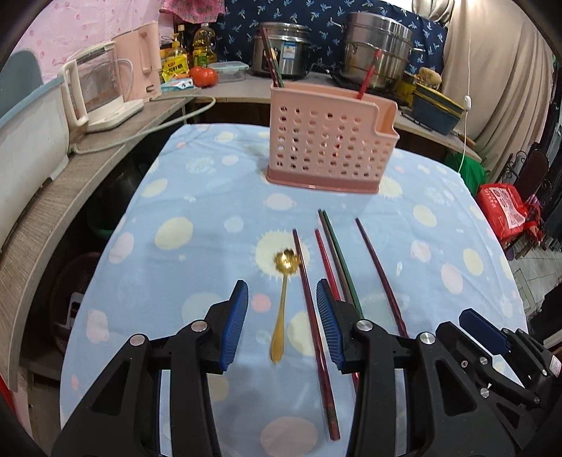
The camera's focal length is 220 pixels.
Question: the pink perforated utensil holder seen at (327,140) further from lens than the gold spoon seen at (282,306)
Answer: yep

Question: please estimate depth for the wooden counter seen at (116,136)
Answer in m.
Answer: 0.311

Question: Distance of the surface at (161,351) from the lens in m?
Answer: 0.064

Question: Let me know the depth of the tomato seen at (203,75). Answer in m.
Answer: 0.574

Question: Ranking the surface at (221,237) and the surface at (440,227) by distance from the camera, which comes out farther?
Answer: surface at (440,227)

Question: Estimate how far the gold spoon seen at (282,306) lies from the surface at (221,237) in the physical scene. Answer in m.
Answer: 0.111

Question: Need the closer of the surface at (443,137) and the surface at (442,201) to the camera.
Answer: surface at (442,201)

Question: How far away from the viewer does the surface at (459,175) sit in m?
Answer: 0.466

